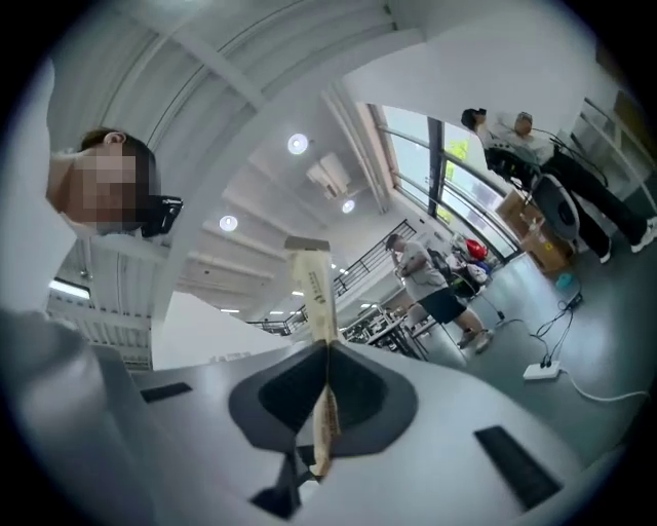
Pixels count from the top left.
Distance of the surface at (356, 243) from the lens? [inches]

277

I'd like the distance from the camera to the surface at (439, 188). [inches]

126

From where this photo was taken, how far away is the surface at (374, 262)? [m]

6.41

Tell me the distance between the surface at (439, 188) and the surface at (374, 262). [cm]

381

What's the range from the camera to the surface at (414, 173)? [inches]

148

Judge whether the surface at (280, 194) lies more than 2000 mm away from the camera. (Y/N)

Y

